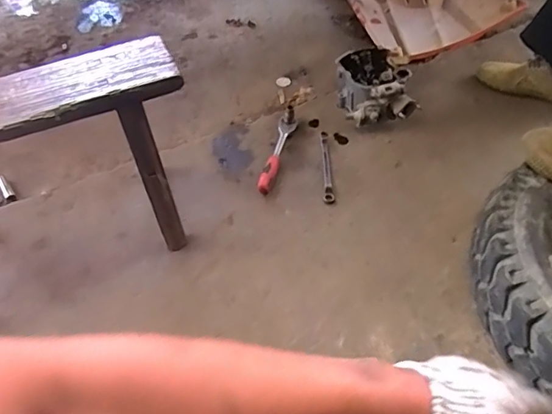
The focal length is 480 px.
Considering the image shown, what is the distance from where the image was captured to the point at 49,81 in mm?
715

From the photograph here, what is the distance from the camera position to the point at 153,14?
1.528 m

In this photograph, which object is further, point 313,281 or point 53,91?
point 313,281

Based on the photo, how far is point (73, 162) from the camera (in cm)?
109.3

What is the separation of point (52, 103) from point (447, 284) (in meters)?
0.668

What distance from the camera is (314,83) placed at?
124.4cm

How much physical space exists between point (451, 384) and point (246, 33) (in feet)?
4.171

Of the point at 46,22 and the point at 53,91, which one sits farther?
the point at 46,22

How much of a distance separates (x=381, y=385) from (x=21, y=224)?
0.825 m

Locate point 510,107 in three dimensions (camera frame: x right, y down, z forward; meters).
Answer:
(0.536, -0.227, 1.092)

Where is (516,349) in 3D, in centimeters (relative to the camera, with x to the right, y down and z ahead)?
(32.3, 19.1, 64.3)

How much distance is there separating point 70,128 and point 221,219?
42.7 cm

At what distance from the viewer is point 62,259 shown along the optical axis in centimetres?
88.4

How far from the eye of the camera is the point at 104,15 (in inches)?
60.19

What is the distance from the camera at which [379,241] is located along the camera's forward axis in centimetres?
85.9

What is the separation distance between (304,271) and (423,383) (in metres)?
0.465

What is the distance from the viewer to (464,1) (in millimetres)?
1420

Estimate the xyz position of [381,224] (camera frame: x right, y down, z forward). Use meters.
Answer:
(0.195, 0.032, 0.883)

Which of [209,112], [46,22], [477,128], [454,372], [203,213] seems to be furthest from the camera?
[46,22]

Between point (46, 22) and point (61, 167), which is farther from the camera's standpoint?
point (46, 22)

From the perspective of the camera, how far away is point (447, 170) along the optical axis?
0.959 metres

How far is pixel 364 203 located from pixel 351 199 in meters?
0.025

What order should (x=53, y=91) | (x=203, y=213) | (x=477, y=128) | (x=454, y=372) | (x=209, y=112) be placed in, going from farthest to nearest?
(x=209, y=112) > (x=477, y=128) > (x=203, y=213) > (x=53, y=91) > (x=454, y=372)
